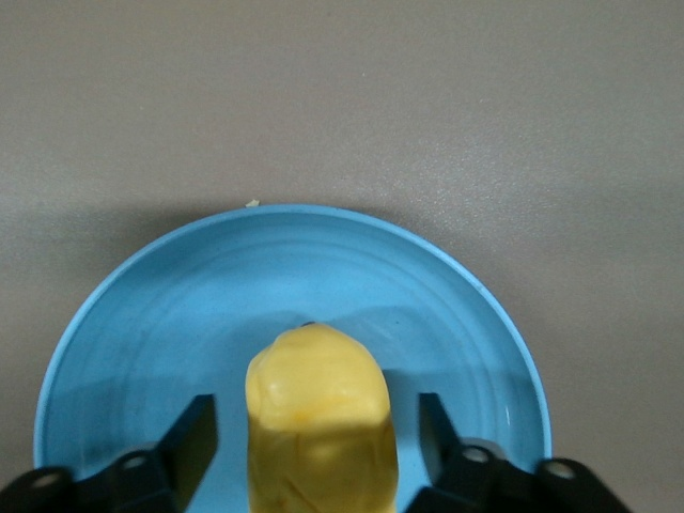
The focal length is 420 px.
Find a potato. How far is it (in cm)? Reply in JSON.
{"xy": [320, 417], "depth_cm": 12.1}
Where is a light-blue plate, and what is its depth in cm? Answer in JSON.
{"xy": [161, 311], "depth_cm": 16.3}
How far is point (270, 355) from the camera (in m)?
0.13
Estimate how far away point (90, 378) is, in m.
0.16
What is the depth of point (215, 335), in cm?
16.7
